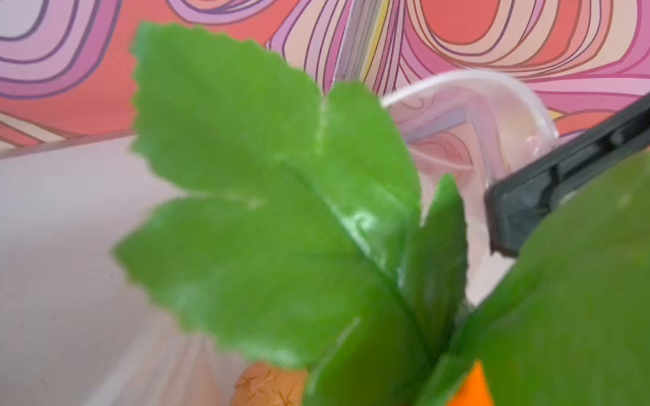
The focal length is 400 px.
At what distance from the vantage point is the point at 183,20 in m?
0.548

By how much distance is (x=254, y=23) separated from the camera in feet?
1.995

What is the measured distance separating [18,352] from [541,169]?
0.384 meters

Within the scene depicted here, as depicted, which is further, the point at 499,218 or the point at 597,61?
the point at 597,61

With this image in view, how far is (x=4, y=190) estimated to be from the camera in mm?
453

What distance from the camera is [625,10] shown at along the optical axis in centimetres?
40.6

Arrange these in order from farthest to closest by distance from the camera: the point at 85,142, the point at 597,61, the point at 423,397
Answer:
the point at 85,142 > the point at 597,61 > the point at 423,397

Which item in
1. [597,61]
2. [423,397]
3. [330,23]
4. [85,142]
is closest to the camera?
[423,397]

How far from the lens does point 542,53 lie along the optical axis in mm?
495

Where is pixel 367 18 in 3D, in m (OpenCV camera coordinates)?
(0.078, -0.305, 0.701)

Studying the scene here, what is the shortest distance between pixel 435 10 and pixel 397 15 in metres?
0.077

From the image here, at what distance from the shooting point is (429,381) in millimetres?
70

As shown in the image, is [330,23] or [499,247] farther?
[330,23]

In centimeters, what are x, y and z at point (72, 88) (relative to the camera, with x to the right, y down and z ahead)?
(-27.2, -12.1, 52.2)

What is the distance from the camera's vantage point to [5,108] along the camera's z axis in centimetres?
49.7

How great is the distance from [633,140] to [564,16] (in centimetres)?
50.3

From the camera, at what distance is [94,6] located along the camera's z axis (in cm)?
48.7

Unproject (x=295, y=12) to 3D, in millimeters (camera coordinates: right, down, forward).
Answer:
(-40, -275, 638)

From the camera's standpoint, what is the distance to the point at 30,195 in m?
0.456

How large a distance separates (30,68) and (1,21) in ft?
0.153

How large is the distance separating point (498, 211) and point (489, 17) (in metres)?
0.562

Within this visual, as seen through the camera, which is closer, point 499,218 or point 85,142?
point 499,218

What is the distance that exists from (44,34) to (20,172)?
0.133 meters
